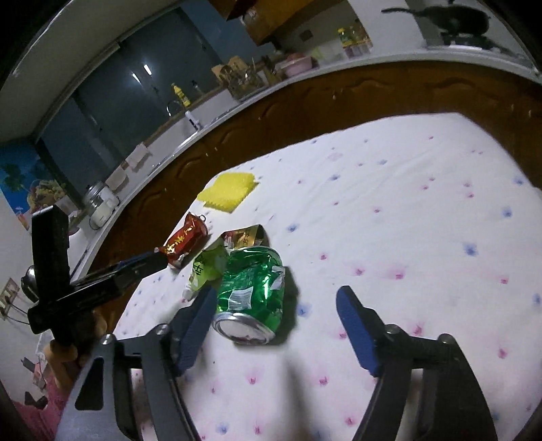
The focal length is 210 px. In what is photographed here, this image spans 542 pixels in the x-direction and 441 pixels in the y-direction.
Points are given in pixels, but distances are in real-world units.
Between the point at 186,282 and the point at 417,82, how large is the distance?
3.028 feet

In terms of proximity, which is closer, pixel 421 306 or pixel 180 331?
pixel 180 331

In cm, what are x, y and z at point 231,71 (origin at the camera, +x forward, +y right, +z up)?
(125.0, -33.8, 125.8)

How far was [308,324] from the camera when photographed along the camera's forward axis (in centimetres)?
16.1

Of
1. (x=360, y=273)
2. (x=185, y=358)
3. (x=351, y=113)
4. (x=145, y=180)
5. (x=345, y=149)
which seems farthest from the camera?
(x=145, y=180)

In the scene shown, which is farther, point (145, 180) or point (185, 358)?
point (145, 180)

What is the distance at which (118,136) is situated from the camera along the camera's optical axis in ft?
4.374

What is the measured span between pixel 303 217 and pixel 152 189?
4.077 feet

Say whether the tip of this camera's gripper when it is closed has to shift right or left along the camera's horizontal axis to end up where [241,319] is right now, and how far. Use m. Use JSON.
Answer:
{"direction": "left", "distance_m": 0.027}

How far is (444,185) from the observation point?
0.565 feet

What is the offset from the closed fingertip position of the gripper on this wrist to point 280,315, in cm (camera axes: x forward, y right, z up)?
(3.3, 0.4, -3.2)

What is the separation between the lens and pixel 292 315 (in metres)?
0.173

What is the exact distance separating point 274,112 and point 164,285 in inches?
50.82

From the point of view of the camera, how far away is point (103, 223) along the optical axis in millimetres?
1033

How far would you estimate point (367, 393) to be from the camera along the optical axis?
9.9cm

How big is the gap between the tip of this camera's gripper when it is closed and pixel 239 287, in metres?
0.067

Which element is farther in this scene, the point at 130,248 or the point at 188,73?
the point at 188,73

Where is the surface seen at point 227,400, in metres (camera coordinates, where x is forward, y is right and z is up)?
(0.138, -0.042, -0.148)

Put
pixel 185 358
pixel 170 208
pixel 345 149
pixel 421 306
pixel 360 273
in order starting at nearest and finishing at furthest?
pixel 185 358, pixel 421 306, pixel 360 273, pixel 345 149, pixel 170 208

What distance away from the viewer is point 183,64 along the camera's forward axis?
128.1cm

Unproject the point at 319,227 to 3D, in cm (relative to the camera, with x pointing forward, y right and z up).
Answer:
(23.3, 5.1, 0.6)

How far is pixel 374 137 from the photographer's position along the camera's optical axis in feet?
1.006

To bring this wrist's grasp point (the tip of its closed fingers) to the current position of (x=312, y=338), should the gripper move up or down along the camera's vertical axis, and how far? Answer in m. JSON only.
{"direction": "down", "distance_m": 0.048}

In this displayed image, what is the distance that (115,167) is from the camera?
4.668ft

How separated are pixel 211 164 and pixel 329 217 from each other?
1.175 m

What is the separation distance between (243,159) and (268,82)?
86.4cm

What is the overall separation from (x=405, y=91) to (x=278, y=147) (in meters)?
0.924
